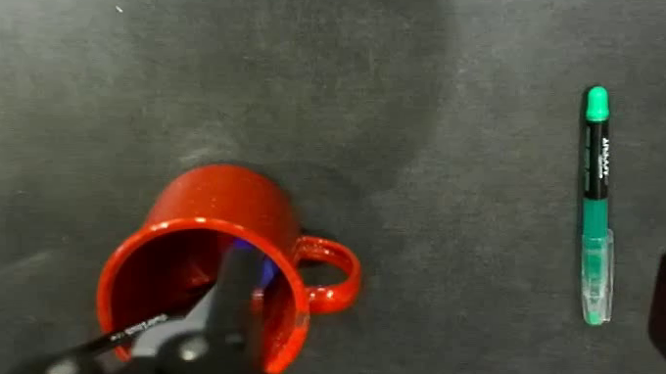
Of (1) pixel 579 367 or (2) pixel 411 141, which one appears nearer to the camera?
(2) pixel 411 141

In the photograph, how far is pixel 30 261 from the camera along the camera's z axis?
0.395m

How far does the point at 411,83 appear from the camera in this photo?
35.3cm

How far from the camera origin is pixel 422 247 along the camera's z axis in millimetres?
386

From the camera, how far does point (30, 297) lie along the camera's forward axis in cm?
40.4

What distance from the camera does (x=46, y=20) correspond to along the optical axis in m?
0.345

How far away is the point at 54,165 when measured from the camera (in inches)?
14.68

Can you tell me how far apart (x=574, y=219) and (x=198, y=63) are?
21.0cm

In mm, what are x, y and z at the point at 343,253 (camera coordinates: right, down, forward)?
(5, 34, 369)

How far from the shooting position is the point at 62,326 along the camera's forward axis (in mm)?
411

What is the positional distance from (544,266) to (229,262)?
277 millimetres

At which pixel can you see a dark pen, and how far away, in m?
(127, 330), 0.317 m

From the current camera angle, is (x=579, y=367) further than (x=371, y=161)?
Yes

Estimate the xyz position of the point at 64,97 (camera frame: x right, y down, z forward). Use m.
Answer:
(-0.134, -0.045, 0.359)

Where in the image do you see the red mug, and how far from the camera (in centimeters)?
[228,198], 32.3 centimeters

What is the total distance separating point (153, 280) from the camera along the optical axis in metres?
0.353

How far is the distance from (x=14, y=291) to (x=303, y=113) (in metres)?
0.195

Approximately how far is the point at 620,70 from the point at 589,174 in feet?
0.173

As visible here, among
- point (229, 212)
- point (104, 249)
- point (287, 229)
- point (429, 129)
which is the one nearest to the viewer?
point (229, 212)
